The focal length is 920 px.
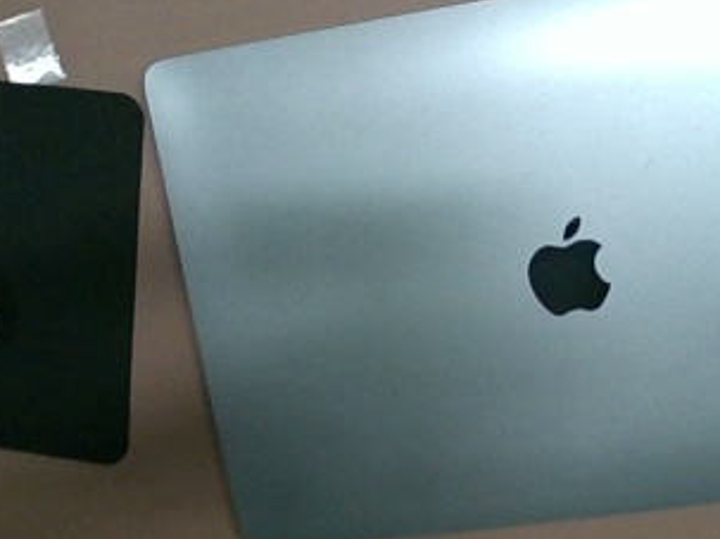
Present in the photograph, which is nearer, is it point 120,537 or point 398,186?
point 398,186

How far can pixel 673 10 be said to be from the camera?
1.113 feet

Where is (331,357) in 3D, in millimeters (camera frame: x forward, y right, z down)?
(380, -12, 36)

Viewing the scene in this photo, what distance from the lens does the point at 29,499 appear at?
0.416 meters

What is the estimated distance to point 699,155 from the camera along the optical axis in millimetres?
347

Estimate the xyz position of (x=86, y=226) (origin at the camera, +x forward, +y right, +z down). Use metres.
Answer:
(0.386, -0.114, -0.018)

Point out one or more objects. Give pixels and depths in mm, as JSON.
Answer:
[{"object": "dark apple logo", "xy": [569, 269], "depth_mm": 362}]

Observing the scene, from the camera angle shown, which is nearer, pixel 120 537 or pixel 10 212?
pixel 10 212

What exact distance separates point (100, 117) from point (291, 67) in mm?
83

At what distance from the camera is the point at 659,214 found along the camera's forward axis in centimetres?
35.3

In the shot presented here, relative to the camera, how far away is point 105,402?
0.402 meters

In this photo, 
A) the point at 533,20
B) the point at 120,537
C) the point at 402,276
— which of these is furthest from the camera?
the point at 120,537

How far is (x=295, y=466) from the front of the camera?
0.391 meters

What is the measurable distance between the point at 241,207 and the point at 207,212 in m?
0.014

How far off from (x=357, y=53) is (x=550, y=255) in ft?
0.357

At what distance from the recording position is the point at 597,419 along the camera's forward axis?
1.220 feet

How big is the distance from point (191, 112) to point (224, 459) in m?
0.149

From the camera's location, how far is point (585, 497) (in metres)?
0.379
